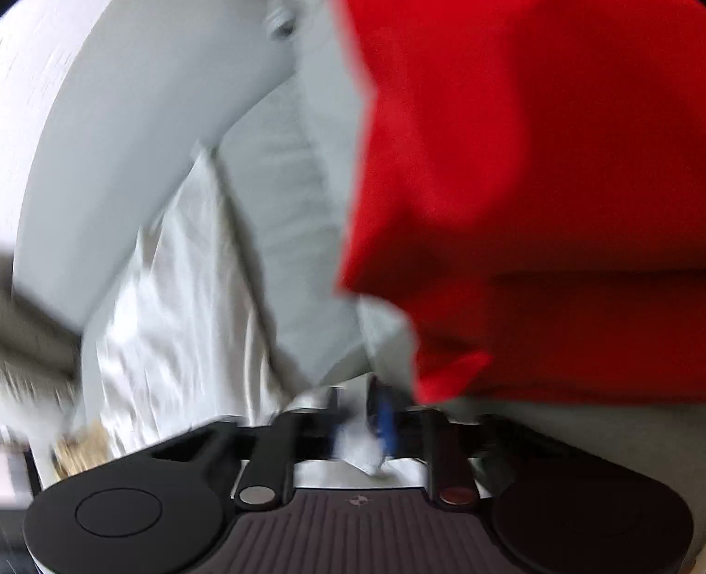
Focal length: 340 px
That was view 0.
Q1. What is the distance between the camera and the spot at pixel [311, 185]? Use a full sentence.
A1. The spot at pixel [311, 185] sits 0.259 metres from the camera.

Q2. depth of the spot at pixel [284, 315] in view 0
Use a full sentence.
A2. The z-distance from the camera to the spot at pixel [284, 315] in view 0 is 0.231 metres.

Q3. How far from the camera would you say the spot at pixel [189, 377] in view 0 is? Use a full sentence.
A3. Seen from the camera, the spot at pixel [189, 377] in view 0 lies at a depth of 0.271 metres.

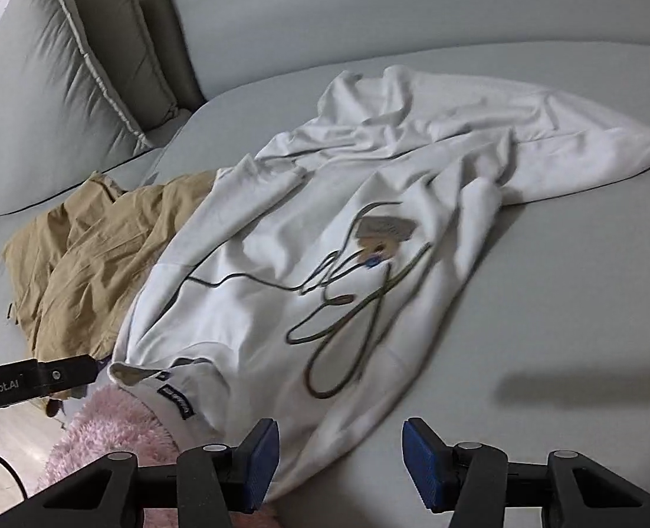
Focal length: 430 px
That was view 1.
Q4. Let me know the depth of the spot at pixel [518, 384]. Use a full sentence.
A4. The estimated depth of the spot at pixel [518, 384] from the camera is 0.236 metres.

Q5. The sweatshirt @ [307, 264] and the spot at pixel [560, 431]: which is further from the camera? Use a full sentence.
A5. Of the sweatshirt @ [307, 264] and the spot at pixel [560, 431], the more remote from the camera is the sweatshirt @ [307, 264].

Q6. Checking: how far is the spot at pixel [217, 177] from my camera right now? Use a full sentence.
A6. The camera depth at the spot at pixel [217, 177] is 0.505 metres.

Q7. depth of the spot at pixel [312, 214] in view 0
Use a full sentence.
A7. The distance from the camera to the spot at pixel [312, 214] in view 0 is 0.252 metres.

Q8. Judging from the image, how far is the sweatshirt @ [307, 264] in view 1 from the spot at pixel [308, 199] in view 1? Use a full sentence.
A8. Measured in 3D, the distance from the sweatshirt @ [307, 264] in view 1 to the spot at pixel [308, 199] in view 1 is 0.091 metres.

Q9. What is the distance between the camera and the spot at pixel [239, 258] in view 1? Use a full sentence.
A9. Along the camera's viewing axis, the spot at pixel [239, 258] in view 1 is 0.401 metres out.

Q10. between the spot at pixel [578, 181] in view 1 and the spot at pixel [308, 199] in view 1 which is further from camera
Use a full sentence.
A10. Seen from the camera, of the spot at pixel [578, 181] in view 1 and the spot at pixel [308, 199] in view 1 the further one is the spot at pixel [308, 199] in view 1.

